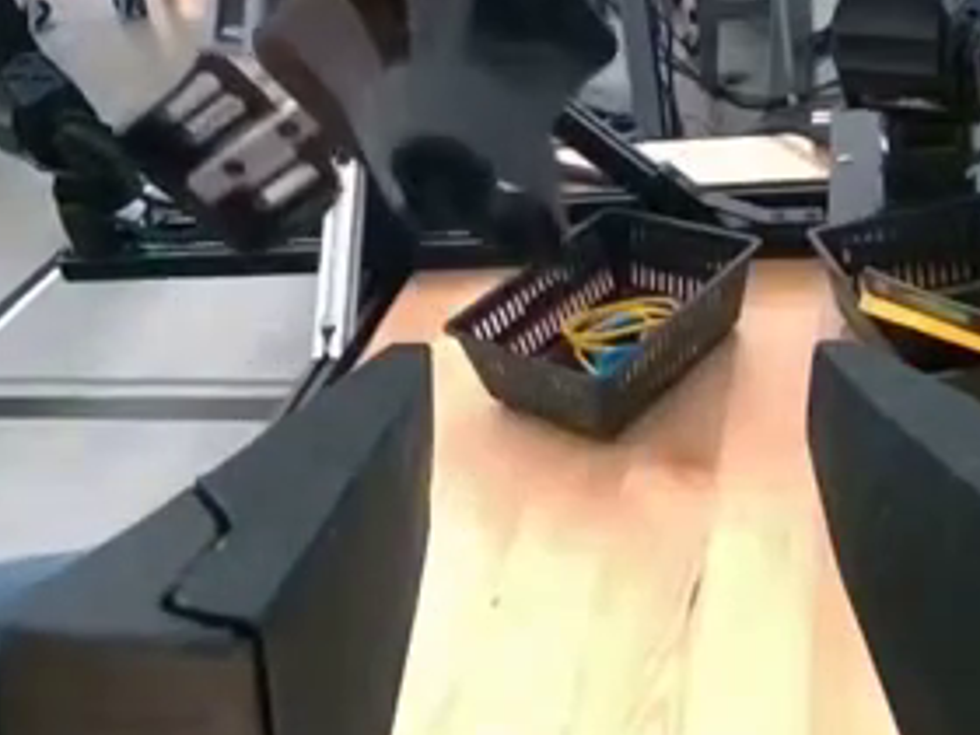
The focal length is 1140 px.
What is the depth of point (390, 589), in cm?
8.5
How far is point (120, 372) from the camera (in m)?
2.388
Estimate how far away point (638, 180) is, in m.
0.732
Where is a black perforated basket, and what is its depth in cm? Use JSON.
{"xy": [638, 253], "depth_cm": 71.1}
